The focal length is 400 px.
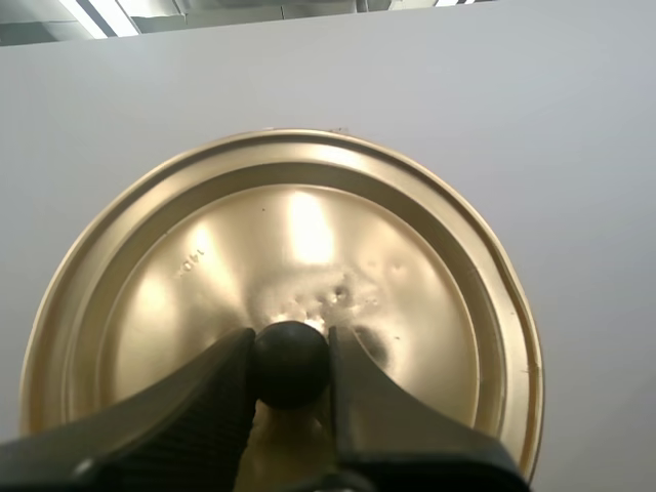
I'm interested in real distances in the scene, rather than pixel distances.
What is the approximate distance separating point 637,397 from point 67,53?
2.168ft

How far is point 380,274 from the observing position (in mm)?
154

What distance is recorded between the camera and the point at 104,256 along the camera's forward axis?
5.56 inches

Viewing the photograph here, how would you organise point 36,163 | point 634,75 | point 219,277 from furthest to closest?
point 634,75
point 36,163
point 219,277

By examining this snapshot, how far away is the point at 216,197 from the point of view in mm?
155

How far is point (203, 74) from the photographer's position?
14.18 inches

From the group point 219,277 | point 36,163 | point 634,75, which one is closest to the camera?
point 219,277

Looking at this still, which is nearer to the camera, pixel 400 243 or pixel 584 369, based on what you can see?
pixel 400 243

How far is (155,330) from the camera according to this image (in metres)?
0.146

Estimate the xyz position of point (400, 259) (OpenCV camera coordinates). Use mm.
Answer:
(25, 6, 155)

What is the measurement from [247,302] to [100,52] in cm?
33.1

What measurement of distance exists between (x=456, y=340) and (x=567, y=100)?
1.166ft

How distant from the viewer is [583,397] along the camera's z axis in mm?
422

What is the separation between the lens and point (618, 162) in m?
0.404

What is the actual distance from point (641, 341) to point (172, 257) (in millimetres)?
486

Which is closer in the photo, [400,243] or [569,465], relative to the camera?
[400,243]

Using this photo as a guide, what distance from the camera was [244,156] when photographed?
0.152m

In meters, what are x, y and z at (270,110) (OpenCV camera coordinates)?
(-0.060, -0.125, 0.367)

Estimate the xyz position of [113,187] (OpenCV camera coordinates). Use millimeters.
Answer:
(-201, -53, 359)

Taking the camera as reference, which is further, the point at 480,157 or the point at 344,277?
the point at 480,157

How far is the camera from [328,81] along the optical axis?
371 mm

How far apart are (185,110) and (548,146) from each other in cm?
35.3

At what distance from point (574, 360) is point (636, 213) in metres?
0.166
